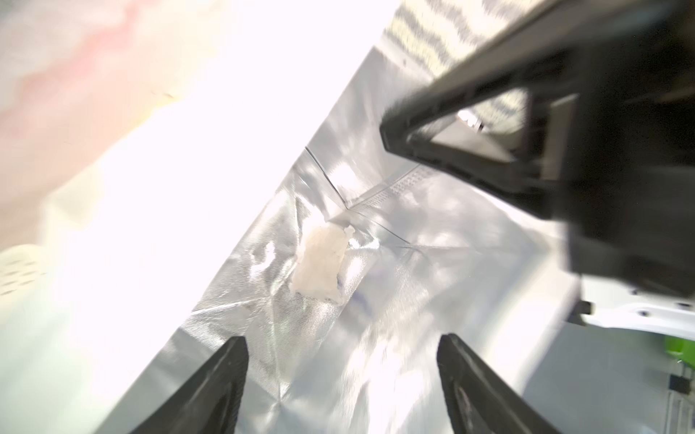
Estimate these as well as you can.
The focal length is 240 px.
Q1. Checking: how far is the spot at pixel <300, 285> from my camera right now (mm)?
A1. 347 mm

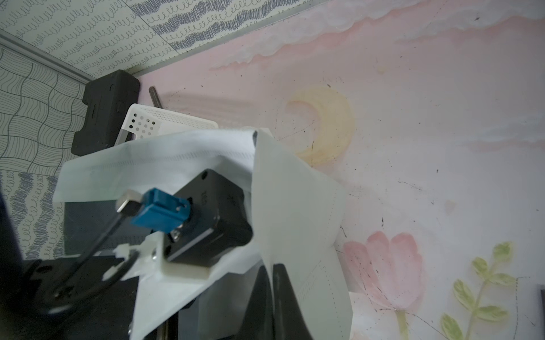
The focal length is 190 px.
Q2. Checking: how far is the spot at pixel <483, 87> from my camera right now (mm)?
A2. 279 mm

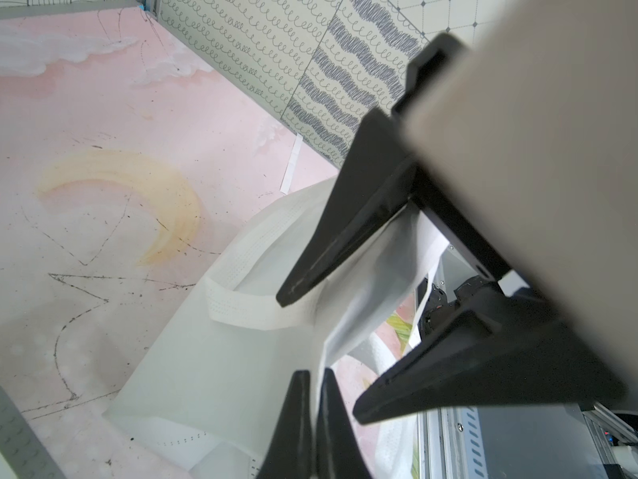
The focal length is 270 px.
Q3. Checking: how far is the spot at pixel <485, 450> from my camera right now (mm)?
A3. 408 mm

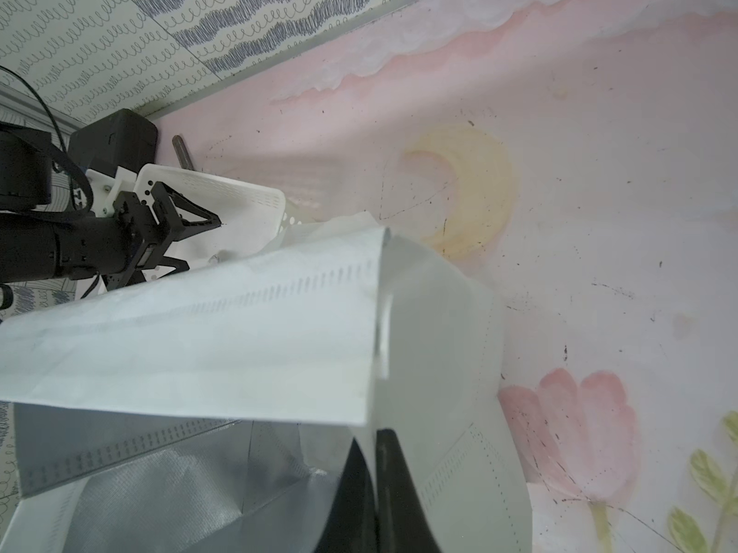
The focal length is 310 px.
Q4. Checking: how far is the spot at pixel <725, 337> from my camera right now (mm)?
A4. 240 mm

